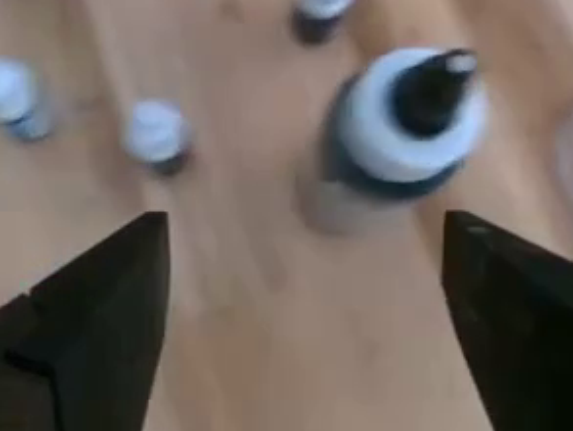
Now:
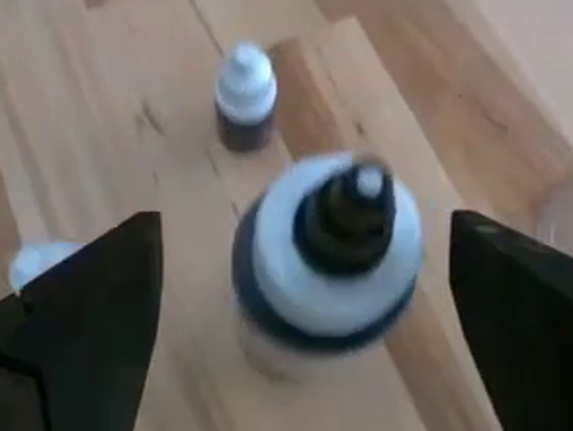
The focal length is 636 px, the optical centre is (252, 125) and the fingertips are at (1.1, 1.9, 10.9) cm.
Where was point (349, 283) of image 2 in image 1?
[425, 140]
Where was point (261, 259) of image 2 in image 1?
[350, 117]
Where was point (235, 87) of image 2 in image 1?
out of view
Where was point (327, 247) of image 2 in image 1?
[415, 111]
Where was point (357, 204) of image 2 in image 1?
[448, 77]
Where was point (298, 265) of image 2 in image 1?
[384, 123]
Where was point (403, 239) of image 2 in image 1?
[468, 115]
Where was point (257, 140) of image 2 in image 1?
[325, 34]
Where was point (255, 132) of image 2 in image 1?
[324, 27]
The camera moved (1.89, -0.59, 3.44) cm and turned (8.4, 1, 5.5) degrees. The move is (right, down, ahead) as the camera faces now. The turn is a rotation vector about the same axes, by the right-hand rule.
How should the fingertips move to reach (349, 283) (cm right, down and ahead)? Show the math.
In image 1: (425, 140)
Lens distortion: small
With the camera's turn undone = (425, 140) rotated by (-8.4, -1, -5.5) degrees = (420, 217)
Shift in x = 420 - 349 = 71 px
Pixels from centre = 420 - 252 = 168 px
Depth = (focal length * move right - pixels from centre * move ahead) / shift = (636 * 1.89 - 168 * 3.44) / 71 = (1202.04 - 577.92) / 71 = 624.12 / 71 = 8.8 cm
Right of the camera = (x - centre x) * depth / focal length = (349 - 252) * 8.8 / 636 = 1.3 cm
Down from the camera = (y - centre y) * depth / focal length = (283 - 125) * 8.8 / 636 = 2.2 cm
From the fingertips = (right, down, depth) - fingertips = (1.3, 2.2, 8.8) - (1.1, 1.9, 10.9) = (0.2, 0.3, -2.1) cm
Would the fingertips close on that exact spot? yes
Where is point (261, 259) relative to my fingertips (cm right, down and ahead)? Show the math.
In image 1: (350, 117)
Lens distortion: small
With the camera's turn undone = (350, 117) rotated by (-8.4, -1, -5.5) degrees = (343, 202)
Shift in x = 343 - 261 = 82 px
Pixels from centre = 343 - 252 = 91 px
Depth = (focal length * move right - pixels from centre * move ahead) / shift = (636 * 1.89 - 91 * 3.44) / 82 = (1202.04 - 313.04) / 82 = 889 / 82 = 10.8 cm
Right of the camera = (x - centre x) * depth / focal length = (261 - 252) * 10.8 / 636 = 0.2 cm
Down from the camera = (y - centre y) * depth / focal length = (259 - 125) * 10.8 / 636 = 2.3 cm
From the fingertips = (right, down, depth) - fingertips = (0.2, 2.3, 10.8) - (1.1, 1.9, 10.9) = (-0.9, 0.4, -0.1) cm
Would the fingertips close on that exact spot? yes
